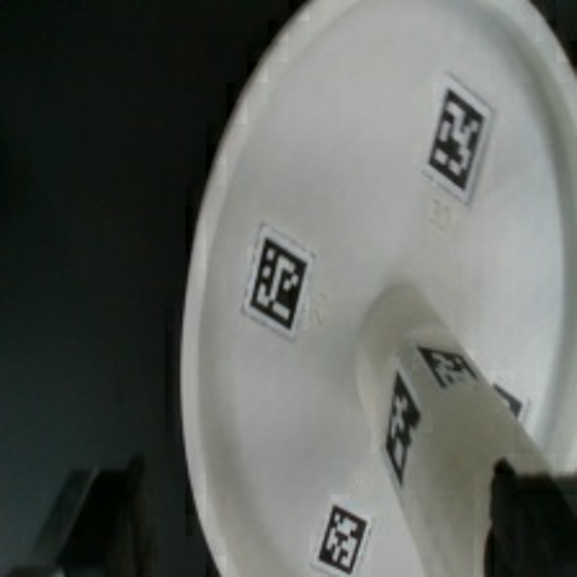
(1) How far back is the spot at (55, 197) relative to the spot at (501, 444), as seen by the camera? Reply in plain English.
Solution: 1.9 inches.
(2) How far off is the spot at (274, 42) from whoever took this picture? Reply in plain English.
Solution: I'd estimate 6.5 inches.
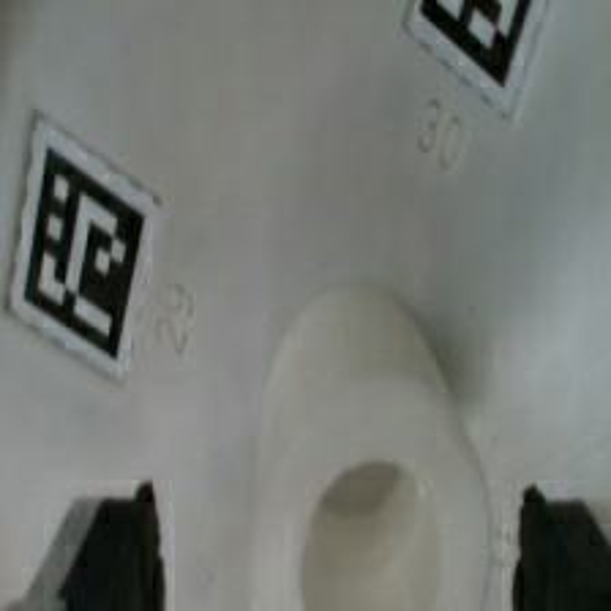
(3) How far off is the spot at (514, 445) from whoever took this picture? Reply in plain English.
Solution: I'd estimate 3.9 inches.
